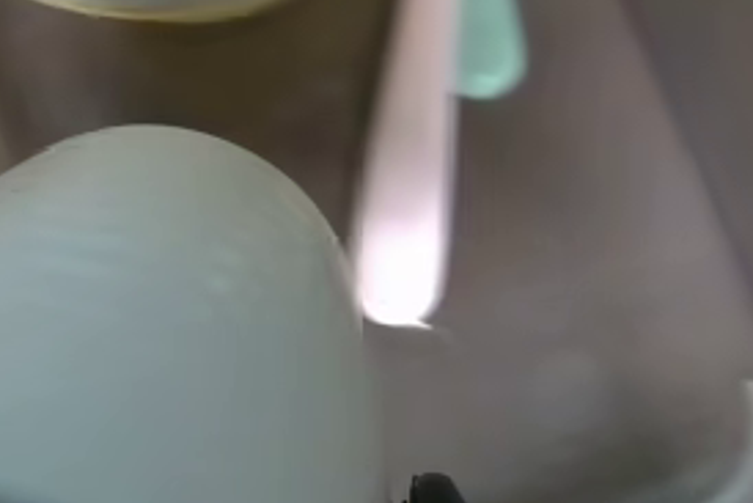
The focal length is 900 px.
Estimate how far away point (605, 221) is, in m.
0.225
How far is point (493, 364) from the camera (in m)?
0.223
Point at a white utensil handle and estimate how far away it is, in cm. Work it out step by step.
Pixel: (397, 246)
Edges: (378, 100), (454, 108)
Span in the image = sqrt((454 - 378)^2 + (108 - 100)^2) = 76 px
Physical span: about 2.0 cm
Distance = focal length * physical span / span in the image = 900 * 2.0 / 76 = 23.7 cm
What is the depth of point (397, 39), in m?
0.228
